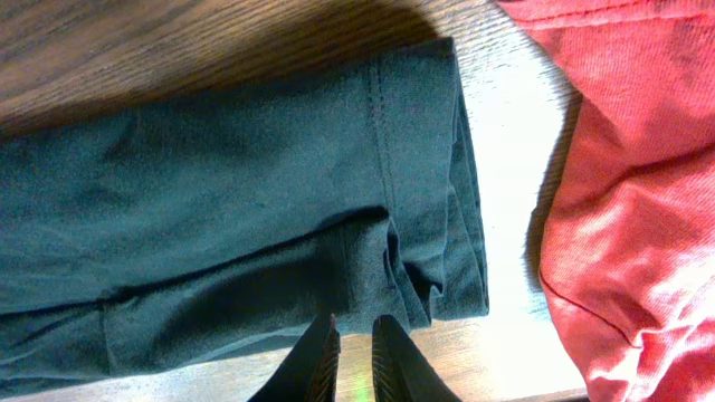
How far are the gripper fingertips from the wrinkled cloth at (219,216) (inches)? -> The wrinkled cloth at (219,216) is 3.2 in away.
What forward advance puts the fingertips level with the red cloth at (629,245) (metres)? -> I'd say 0.048 m.
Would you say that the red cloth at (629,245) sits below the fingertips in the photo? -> No.
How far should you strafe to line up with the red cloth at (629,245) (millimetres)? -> It's 106 mm right.
